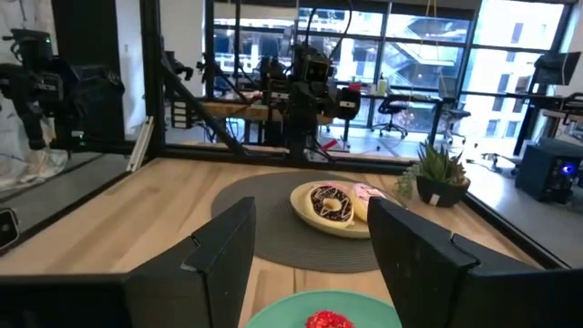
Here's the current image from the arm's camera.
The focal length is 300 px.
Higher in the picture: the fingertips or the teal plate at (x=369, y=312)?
In the picture, the fingertips appear higher than the teal plate at (x=369, y=312).
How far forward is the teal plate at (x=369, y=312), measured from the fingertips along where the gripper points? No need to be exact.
Approximately 132 mm.
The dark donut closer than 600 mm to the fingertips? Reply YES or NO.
YES
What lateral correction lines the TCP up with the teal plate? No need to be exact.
71 mm to the right, more or less.
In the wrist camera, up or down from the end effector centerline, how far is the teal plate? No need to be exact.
It's 194 mm down.
